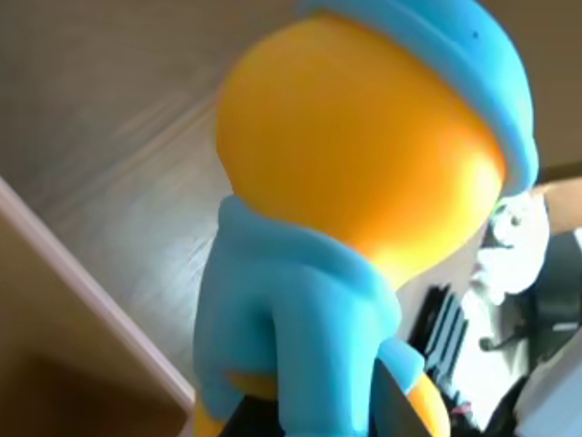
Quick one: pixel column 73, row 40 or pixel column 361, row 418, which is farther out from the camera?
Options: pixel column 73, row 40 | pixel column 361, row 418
pixel column 73, row 40
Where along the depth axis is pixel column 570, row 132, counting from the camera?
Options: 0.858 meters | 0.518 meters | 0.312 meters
0.858 meters
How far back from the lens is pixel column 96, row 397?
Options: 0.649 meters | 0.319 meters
0.319 meters
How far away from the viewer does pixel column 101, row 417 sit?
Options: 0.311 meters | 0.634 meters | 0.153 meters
0.311 meters
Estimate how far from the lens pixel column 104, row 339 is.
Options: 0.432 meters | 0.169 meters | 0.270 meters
0.270 meters
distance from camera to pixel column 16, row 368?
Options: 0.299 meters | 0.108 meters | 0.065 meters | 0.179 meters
0.299 meters
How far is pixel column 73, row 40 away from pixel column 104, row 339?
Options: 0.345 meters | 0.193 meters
0.193 meters
